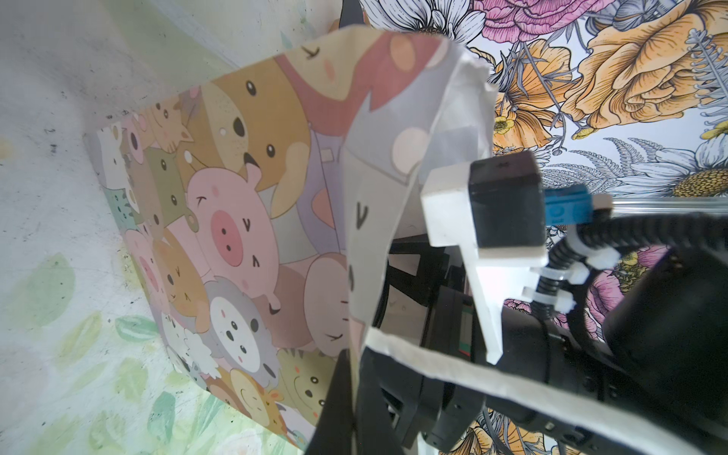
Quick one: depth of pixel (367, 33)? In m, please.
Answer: 0.067m.
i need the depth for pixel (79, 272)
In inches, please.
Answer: 7.2in.
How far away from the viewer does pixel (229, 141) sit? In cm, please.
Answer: 10.7cm.
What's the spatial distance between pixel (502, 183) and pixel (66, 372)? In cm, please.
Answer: 29.7cm.
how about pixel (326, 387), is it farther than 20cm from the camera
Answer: No.
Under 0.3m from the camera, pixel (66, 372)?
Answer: Yes.
